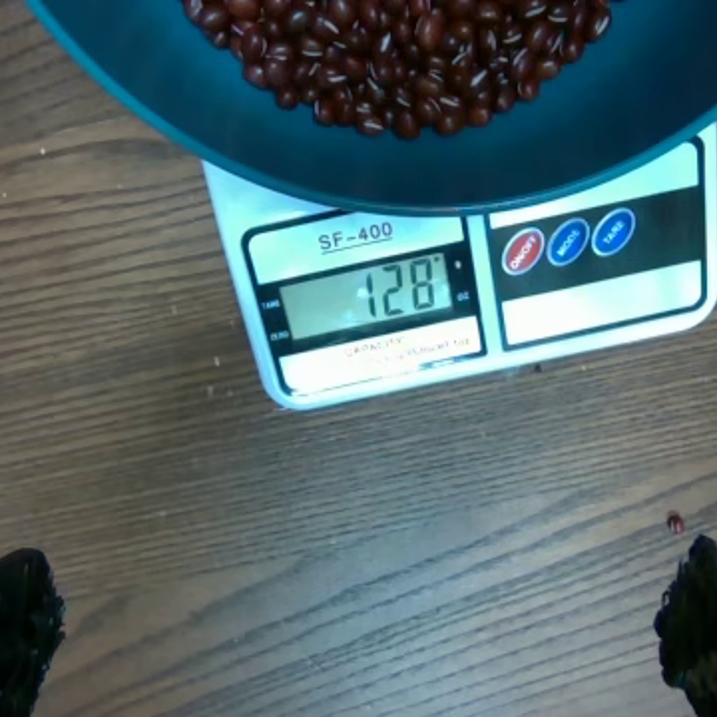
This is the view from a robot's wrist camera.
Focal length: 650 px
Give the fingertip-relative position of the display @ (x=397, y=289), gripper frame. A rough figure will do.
right by 7 millimeters / up by 2 millimeters / forward by 123 millimeters
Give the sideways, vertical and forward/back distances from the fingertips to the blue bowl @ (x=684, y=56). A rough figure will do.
right by 67 millimeters / up by 70 millimeters / forward by 82 millimeters
